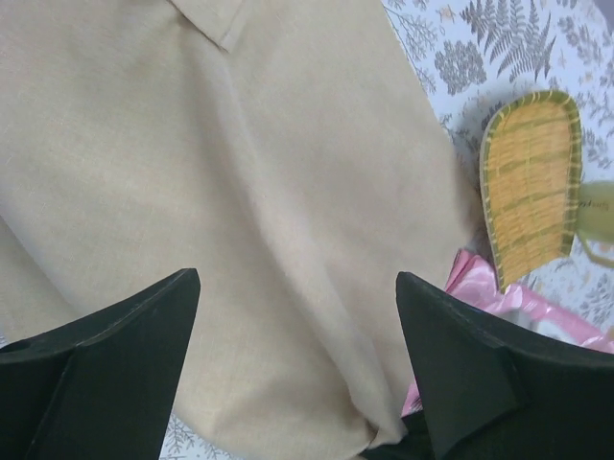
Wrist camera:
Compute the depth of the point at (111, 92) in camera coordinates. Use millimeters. 254
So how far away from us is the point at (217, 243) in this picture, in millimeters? 304
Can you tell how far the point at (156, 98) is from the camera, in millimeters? 266
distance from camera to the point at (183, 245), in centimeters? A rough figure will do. 29
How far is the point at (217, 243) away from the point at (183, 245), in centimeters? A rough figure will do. 3
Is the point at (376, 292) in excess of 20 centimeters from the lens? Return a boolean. true
